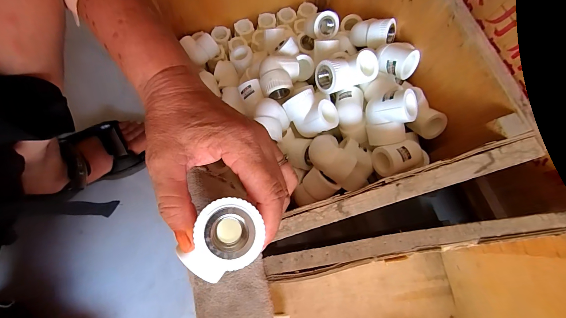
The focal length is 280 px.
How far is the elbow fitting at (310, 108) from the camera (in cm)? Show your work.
Edge pixels: (300, 90), (323, 132)
Actual size ≈ 5.9 cm
Apparent size = sqrt((323 - 300)^2 + (132 - 90)^2) = 48 px
Depth = focal length * actual size / apparent size = 280 * 5.9 / 48 = 34.4 cm
